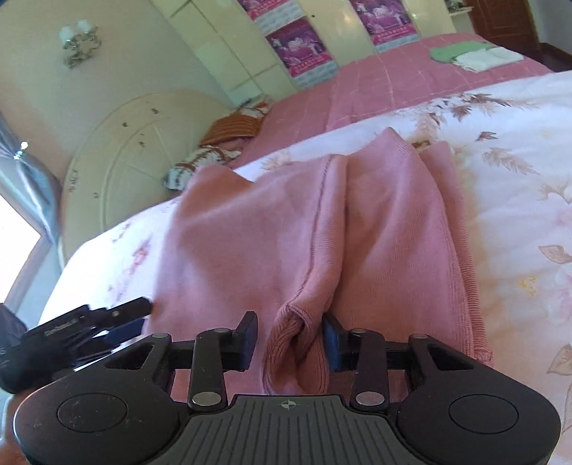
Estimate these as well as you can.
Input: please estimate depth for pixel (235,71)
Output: 2.180 m.
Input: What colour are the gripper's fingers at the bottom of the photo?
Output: The gripper's fingers are black.
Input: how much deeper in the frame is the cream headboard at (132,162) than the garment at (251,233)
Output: Looks like 1.149 m.
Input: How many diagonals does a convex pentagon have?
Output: A convex pentagon has five diagonals.
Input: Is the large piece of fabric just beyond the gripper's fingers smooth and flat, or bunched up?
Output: It is bunched up, with raised folds.
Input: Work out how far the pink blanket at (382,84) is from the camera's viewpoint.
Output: The pink blanket at (382,84) sits about 1.057 m away.
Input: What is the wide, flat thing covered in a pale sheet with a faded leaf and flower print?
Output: A bed
